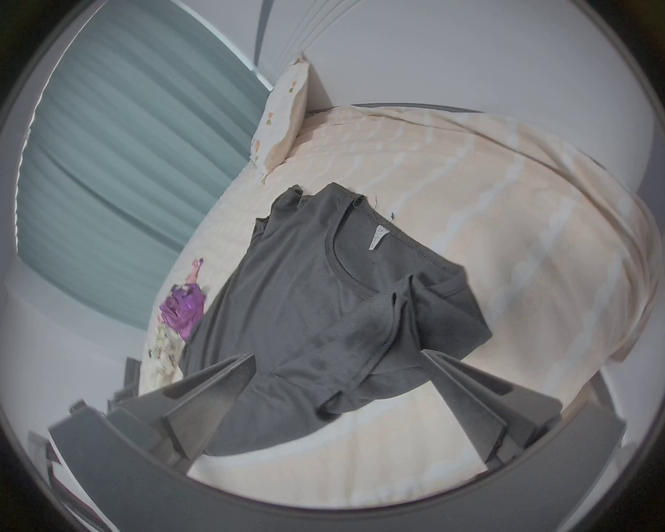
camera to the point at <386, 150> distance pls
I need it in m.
0.278 m
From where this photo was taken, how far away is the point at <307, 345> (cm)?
18.7 cm
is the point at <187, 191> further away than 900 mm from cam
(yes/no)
yes
